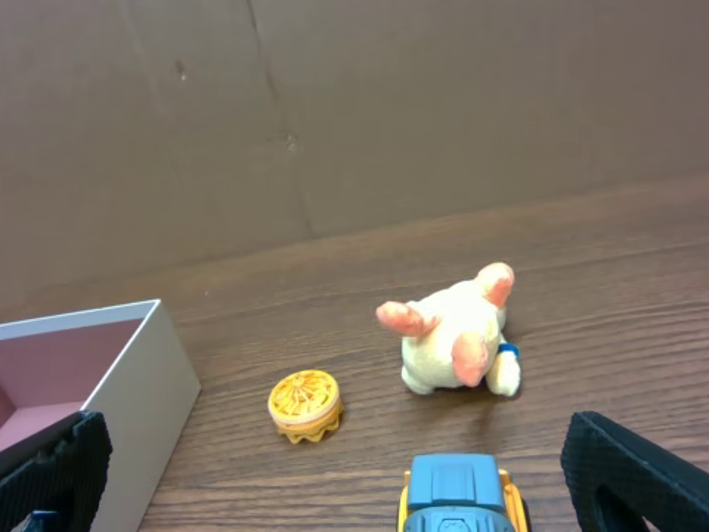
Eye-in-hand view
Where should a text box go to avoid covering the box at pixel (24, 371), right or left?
right
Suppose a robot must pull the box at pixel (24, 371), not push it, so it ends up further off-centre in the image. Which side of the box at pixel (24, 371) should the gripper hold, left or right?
left
